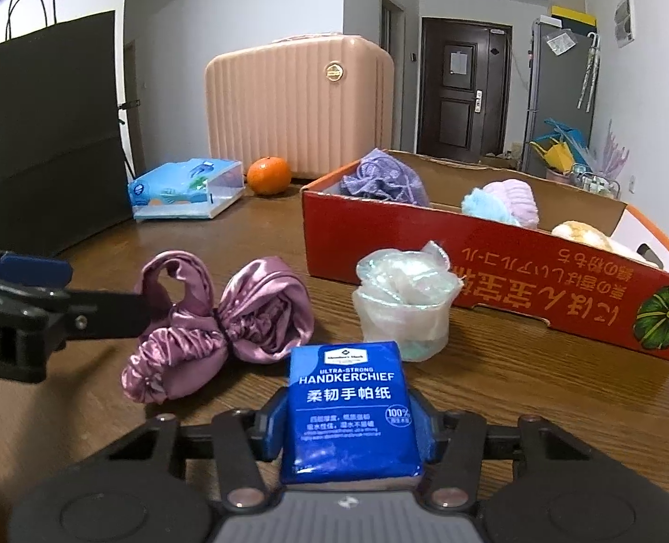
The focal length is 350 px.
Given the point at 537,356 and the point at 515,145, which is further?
the point at 515,145

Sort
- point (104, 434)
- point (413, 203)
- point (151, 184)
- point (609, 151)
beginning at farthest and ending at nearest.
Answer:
point (609, 151)
point (151, 184)
point (413, 203)
point (104, 434)

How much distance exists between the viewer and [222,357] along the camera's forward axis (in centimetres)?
17.1

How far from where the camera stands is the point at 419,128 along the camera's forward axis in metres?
4.38

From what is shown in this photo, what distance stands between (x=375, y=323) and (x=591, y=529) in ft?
0.48

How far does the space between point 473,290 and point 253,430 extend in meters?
0.18

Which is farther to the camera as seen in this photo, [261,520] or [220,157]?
[220,157]

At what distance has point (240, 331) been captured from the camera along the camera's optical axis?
17.5 cm

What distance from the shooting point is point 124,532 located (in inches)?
1.41

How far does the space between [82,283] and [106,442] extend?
0.22m

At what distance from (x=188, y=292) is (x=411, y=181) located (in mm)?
228

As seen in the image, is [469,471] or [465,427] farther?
[465,427]

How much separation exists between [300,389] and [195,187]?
338mm

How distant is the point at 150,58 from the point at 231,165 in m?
4.11

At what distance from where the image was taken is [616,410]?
0.14 meters

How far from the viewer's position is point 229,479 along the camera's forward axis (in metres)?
0.06

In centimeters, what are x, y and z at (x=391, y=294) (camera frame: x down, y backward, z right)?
(1.1, -17.3, 2.9)

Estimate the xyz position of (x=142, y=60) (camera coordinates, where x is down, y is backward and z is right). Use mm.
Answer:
(-2622, -3152, -2308)

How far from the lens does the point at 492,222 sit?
197 mm

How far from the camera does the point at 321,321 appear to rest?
0.23 m

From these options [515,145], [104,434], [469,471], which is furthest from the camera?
[515,145]

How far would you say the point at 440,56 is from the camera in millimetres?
3786

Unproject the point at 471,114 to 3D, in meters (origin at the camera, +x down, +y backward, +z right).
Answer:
(-2.107, -3.992, 1.741)
